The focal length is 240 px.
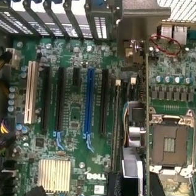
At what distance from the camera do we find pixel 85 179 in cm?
34.3

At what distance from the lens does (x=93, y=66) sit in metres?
0.35

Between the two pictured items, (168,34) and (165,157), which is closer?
(168,34)

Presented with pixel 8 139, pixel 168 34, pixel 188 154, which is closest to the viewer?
pixel 8 139

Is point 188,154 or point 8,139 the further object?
point 188,154

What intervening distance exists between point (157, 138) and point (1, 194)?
0.23 meters

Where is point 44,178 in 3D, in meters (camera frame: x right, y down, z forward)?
(-0.073, 0.112, 0.343)

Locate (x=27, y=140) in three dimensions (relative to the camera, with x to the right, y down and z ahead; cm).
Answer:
(-9.8, 6.0, 34.8)

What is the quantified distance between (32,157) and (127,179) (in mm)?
257

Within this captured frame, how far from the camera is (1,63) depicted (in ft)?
0.94

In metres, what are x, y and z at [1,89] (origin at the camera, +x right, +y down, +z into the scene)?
(-0.134, -0.013, 0.342)

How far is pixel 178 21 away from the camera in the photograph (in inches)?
11.86

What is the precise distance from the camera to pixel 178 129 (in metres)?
0.33

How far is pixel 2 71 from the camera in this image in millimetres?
339

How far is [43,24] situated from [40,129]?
0.14 m

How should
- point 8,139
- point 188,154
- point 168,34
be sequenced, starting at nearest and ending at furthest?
point 8,139, point 168,34, point 188,154

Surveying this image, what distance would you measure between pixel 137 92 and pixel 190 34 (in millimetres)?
111

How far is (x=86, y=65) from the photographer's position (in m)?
0.35

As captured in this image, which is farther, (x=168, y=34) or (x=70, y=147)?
(x=70, y=147)

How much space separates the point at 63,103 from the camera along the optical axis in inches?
13.60

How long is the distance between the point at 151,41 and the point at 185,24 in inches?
2.04

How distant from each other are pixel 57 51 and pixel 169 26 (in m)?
0.16

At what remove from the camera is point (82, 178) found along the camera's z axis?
34.4cm
